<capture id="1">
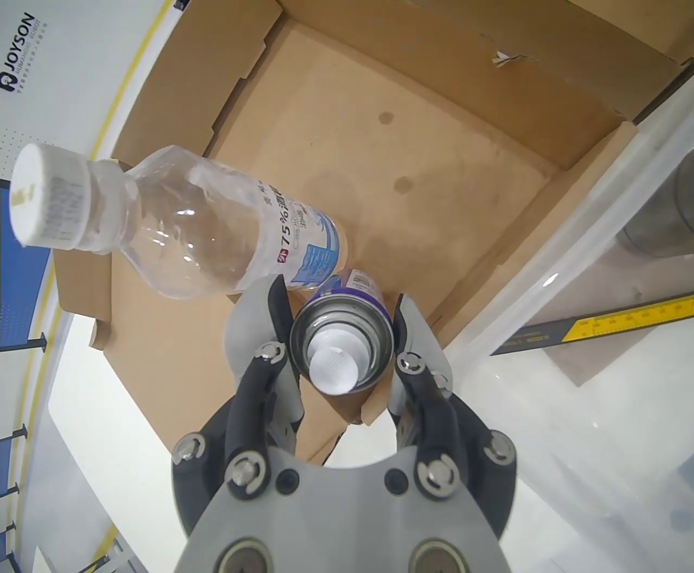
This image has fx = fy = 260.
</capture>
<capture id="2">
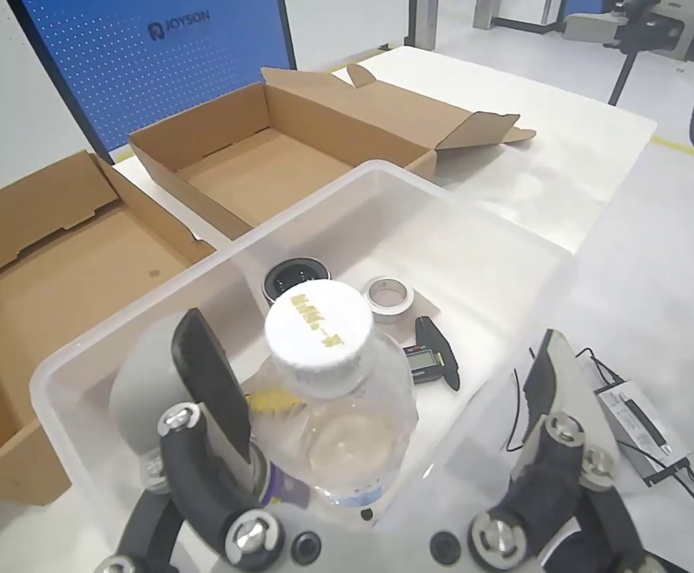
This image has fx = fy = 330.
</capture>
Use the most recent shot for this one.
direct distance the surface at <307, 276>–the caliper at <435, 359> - 0.122 meters
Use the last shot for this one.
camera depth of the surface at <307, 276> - 0.253 meters
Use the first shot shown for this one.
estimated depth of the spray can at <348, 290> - 0.115 meters
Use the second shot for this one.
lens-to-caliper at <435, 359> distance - 0.266 meters
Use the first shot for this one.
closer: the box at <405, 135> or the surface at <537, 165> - the surface at <537, 165>
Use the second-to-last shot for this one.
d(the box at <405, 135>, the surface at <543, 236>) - 0.138 meters
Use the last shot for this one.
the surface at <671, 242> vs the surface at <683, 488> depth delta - 0.628 meters
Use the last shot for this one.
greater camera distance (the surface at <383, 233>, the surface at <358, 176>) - the surface at <383, 233>
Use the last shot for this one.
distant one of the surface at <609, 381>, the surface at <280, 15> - the surface at <280, 15>
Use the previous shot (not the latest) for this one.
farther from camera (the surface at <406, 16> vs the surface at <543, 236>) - the surface at <406, 16>
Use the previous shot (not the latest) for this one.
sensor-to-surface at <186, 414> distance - 0.281 meters
